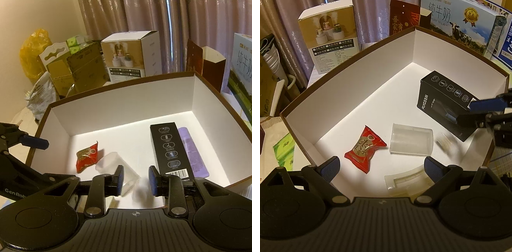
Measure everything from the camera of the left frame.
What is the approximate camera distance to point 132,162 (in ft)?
0.930

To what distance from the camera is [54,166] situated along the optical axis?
0.263 metres

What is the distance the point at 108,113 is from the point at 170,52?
1.082 meters

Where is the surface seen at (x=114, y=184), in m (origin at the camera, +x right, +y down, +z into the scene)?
(-0.008, 0.040, 0.095)

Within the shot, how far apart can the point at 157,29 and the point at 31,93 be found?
43.83 inches

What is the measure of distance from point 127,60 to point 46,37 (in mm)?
1210

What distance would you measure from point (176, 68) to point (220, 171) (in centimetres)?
116.0

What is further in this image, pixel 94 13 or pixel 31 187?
pixel 94 13

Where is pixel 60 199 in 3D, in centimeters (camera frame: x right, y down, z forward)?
(-3.4, 3.6, 6.1)

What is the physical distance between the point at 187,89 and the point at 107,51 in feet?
0.813

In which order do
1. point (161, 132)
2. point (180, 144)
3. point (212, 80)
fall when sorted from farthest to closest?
point (212, 80) → point (161, 132) → point (180, 144)

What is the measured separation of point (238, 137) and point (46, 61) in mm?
1360

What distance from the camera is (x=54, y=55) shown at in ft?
3.599

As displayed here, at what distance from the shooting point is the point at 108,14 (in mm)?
1174

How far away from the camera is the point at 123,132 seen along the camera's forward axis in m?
0.345

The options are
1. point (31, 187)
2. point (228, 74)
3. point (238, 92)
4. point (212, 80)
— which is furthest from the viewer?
point (228, 74)

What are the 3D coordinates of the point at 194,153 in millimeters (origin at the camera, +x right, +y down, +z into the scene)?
(128, 50, 247)

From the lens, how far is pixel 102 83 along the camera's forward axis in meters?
1.245

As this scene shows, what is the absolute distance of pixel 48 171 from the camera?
0.238m

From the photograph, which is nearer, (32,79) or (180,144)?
(180,144)

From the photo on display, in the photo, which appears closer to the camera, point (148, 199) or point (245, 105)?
point (148, 199)

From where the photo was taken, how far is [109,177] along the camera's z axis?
10.0 centimetres

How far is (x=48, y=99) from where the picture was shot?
0.938 m
